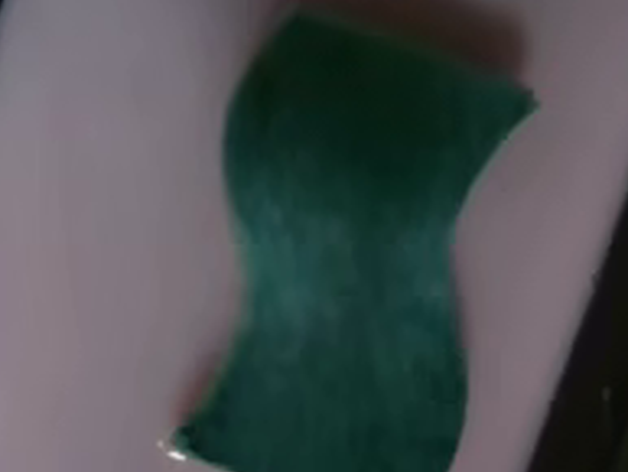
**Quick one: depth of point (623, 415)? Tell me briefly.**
Point (623, 415) sits about 25.5 centimetres away.

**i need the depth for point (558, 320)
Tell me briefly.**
28.4 centimetres.

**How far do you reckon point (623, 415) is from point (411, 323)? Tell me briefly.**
That's roughly 5.6 centimetres.

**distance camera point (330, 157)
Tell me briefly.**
I'd estimate 25.2 centimetres.

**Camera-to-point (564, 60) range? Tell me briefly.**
Around 28.1 centimetres.

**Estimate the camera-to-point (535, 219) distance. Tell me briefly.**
It's 28.2 centimetres away.

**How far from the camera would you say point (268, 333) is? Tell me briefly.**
That's 25.6 centimetres.

